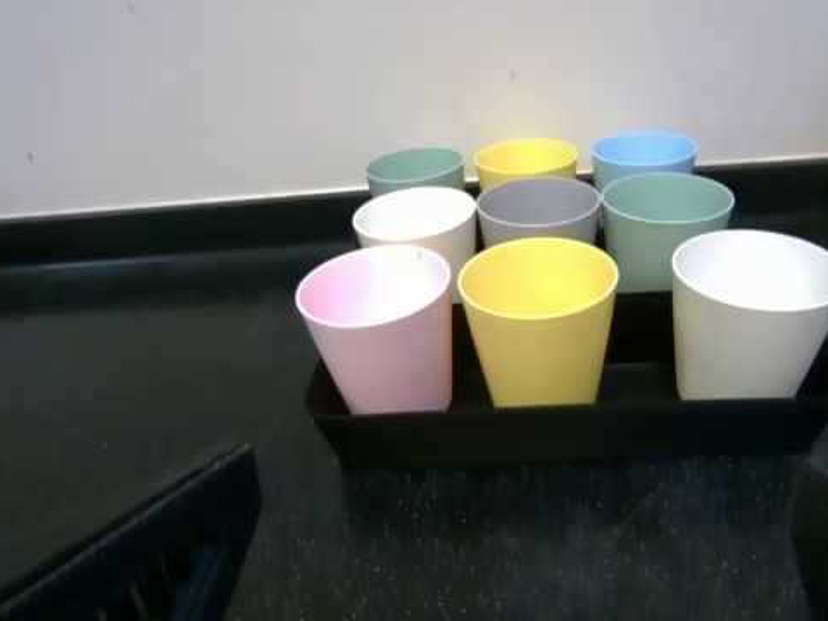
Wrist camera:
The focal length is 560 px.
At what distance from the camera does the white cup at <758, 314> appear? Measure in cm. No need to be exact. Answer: About 26 cm
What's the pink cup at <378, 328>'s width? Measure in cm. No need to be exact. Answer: About 7 cm
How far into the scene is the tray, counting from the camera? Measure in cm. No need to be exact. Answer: About 29 cm
